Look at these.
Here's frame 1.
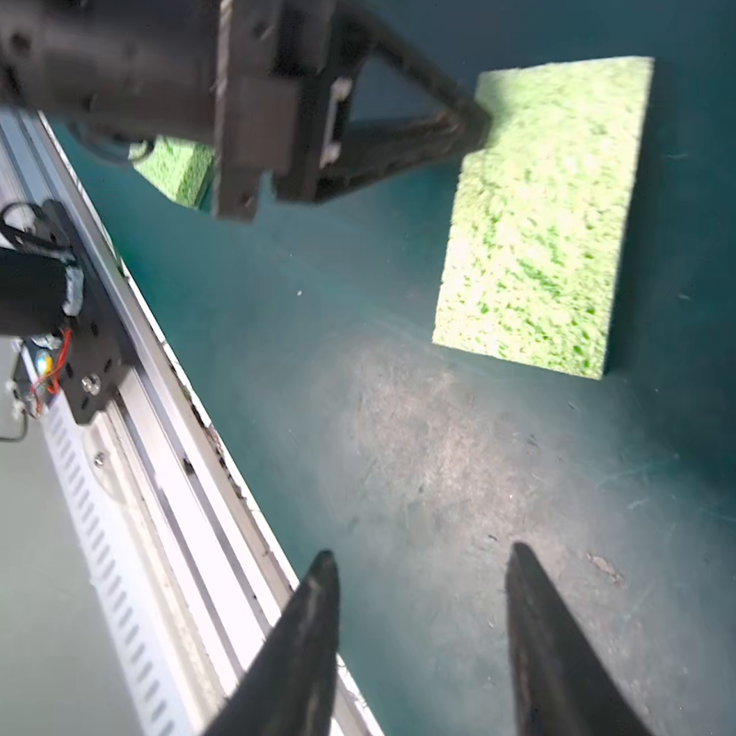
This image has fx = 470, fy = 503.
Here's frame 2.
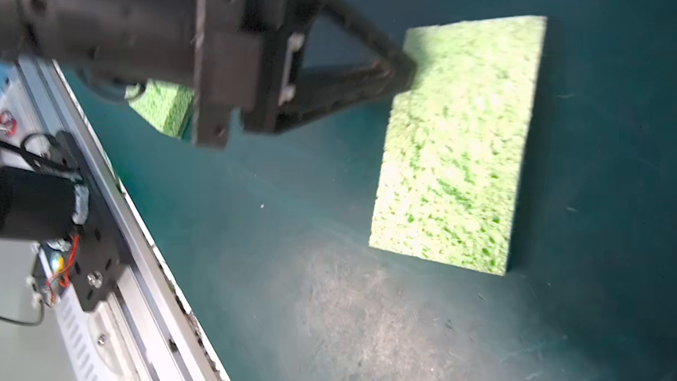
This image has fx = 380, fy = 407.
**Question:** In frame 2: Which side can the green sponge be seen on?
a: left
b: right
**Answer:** b

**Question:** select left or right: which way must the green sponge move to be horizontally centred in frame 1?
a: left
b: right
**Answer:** a

